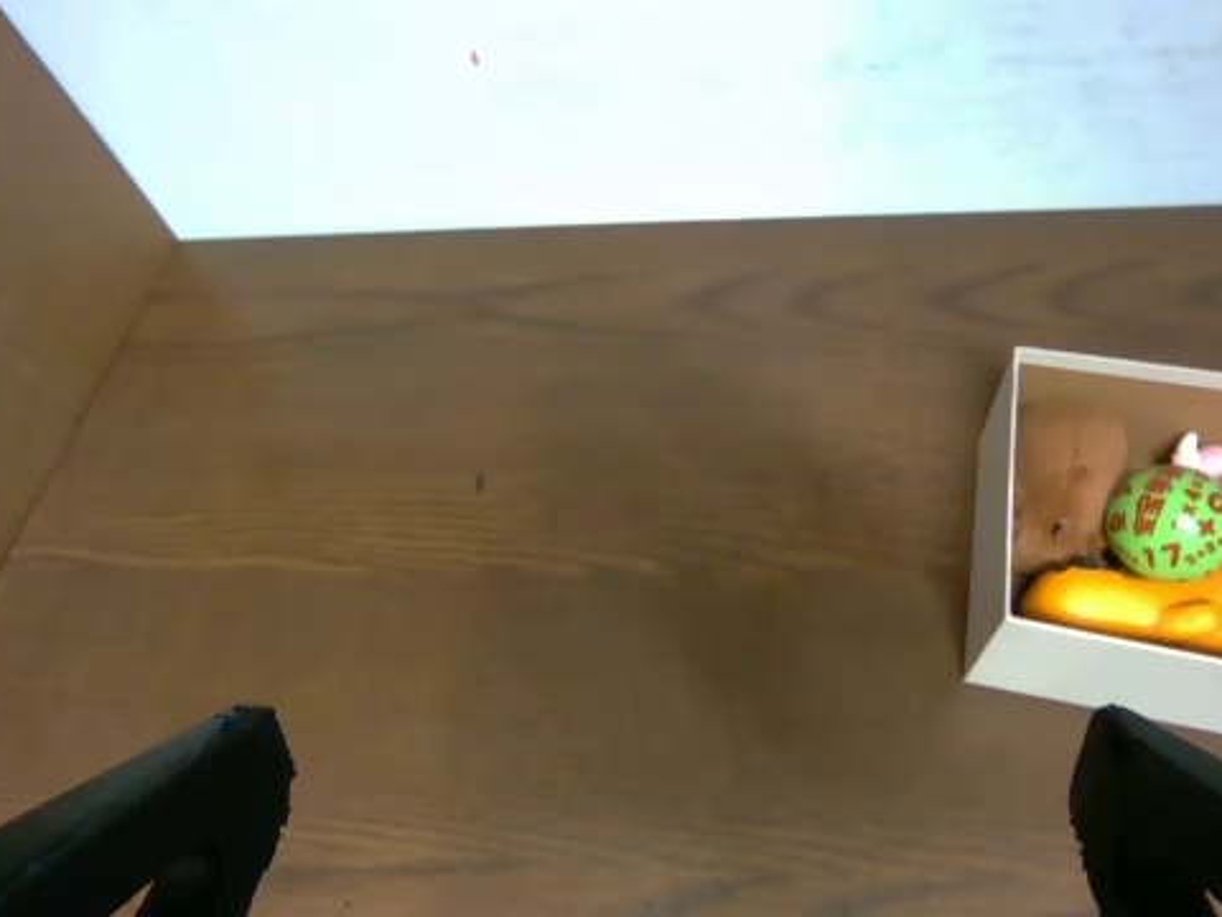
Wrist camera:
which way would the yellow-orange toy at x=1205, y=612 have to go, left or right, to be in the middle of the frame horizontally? left
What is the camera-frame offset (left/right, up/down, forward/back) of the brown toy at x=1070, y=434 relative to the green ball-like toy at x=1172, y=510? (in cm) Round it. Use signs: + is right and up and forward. -3, +4, +5
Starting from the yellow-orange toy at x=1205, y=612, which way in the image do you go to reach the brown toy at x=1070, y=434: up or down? up
